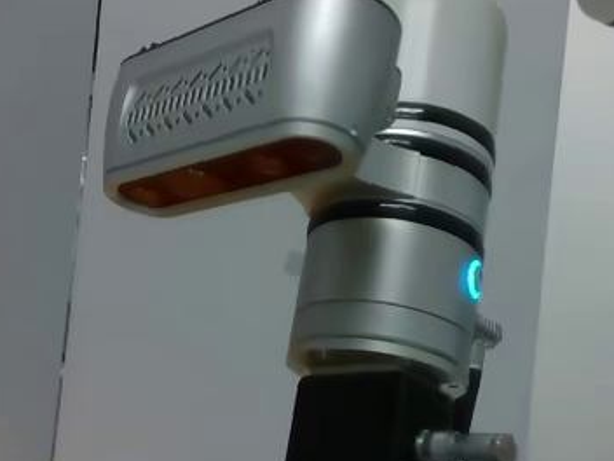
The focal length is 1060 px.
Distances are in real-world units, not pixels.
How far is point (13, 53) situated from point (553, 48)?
1.461 ft

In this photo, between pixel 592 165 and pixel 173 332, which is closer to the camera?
pixel 173 332

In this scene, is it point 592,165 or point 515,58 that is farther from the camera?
point 592,165

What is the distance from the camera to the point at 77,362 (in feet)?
3.016

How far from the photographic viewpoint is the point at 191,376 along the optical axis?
0.907 metres

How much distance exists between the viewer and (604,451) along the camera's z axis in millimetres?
2573

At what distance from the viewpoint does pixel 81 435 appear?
2.991ft

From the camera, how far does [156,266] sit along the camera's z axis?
3.019 ft

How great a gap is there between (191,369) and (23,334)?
5.78 inches

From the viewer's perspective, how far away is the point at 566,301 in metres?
2.586

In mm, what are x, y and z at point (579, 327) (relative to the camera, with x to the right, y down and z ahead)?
(651, 233, 2582)

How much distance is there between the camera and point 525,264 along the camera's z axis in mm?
903

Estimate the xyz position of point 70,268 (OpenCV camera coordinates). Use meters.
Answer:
(-0.207, 0.033, 0.922)

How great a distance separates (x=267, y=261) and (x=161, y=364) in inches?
5.07

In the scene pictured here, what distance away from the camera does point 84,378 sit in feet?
3.009

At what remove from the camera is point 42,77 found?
0.856m

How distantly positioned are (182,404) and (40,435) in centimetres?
12.2

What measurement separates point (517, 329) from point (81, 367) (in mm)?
375

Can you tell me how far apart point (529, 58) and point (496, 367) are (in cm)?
26.2

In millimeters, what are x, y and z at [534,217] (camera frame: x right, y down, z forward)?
(190, -11, 907)

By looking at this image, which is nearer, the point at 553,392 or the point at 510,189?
the point at 510,189
